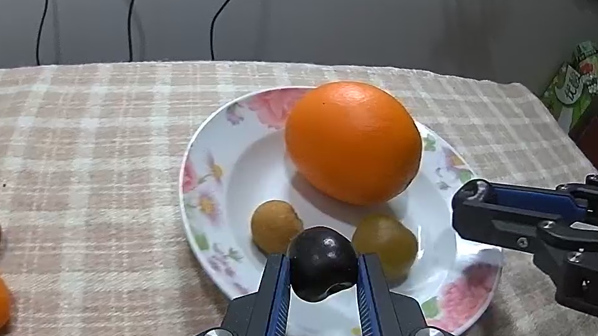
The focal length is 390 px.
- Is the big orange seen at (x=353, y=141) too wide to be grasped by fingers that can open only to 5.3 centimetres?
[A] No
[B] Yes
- B
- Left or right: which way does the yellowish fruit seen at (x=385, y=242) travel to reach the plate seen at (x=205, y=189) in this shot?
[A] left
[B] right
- A
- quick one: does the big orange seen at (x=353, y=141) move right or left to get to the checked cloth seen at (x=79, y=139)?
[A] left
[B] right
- A
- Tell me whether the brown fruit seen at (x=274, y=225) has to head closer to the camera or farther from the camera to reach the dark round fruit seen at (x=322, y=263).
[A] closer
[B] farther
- A
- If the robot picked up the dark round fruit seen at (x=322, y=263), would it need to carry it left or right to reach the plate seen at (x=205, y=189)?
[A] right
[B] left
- B
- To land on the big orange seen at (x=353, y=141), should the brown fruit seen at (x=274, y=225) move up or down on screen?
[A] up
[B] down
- A
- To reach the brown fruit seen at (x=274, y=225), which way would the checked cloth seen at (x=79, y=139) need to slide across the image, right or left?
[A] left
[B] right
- B
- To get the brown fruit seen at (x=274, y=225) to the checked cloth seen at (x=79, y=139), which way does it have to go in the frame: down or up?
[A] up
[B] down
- A
